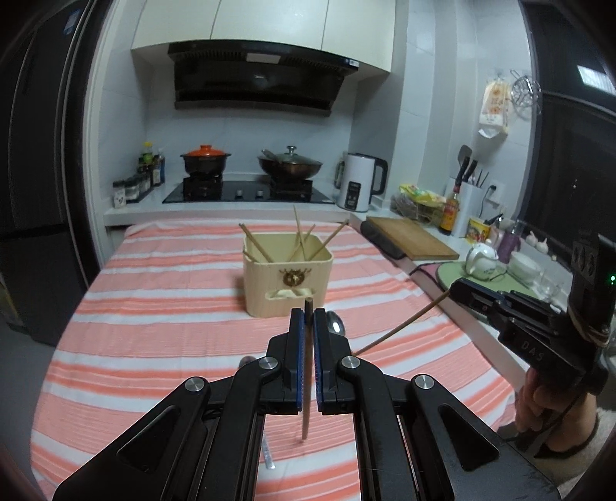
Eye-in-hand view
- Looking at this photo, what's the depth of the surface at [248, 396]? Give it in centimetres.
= 6.7
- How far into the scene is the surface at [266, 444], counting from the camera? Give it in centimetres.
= 23.0
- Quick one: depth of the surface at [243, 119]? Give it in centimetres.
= 118.1
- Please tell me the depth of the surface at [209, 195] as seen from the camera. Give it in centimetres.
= 96.4
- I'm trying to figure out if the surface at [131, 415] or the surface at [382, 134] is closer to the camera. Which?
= surface at [131, 415]
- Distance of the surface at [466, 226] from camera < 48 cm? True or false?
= False.
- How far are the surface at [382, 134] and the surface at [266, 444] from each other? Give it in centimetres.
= 128.3
